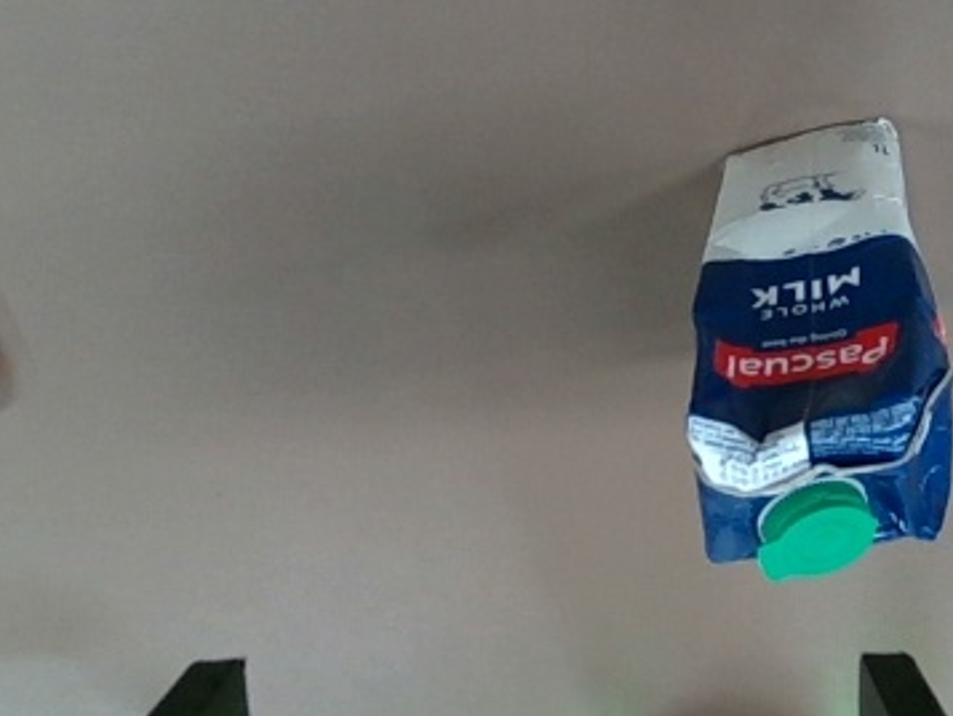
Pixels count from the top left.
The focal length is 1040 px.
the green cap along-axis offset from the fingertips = 123 mm
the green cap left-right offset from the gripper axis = Right 66 mm
